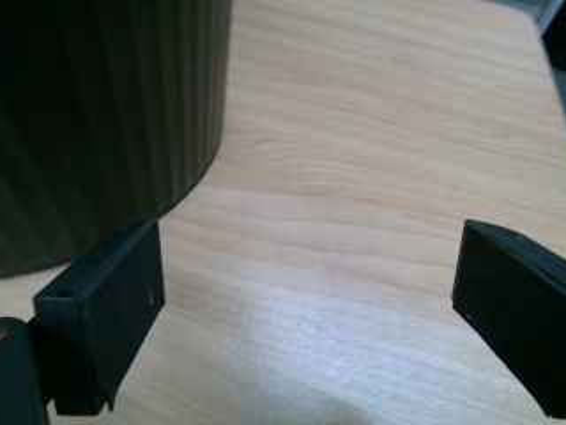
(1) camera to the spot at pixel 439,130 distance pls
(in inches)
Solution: 9.2
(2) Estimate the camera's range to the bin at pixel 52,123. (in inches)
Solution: 4.1
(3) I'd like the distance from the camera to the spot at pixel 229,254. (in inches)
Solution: 6.3
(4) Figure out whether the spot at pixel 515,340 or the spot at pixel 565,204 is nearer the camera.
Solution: spot at pixel 515,340
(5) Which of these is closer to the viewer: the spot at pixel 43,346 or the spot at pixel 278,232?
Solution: spot at pixel 43,346
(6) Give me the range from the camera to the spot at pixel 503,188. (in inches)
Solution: 8.1
